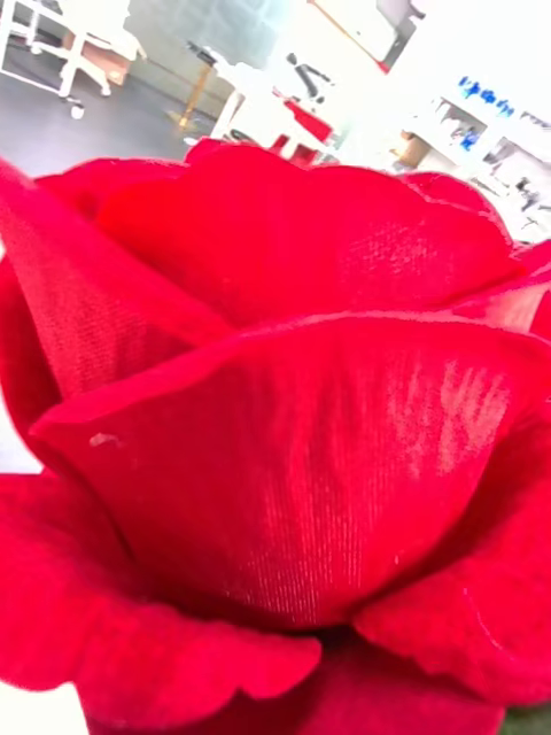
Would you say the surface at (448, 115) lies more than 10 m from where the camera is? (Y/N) N
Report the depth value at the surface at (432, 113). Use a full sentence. The camera is separated from the surface at (432, 113) by 5.12 m.
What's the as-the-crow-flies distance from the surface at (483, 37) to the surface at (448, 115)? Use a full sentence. A straight line from the surface at (483, 37) to the surface at (448, 115) would be 0.79 m long.
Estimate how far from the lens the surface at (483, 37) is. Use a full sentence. The camera is separated from the surface at (483, 37) by 4.77 m.
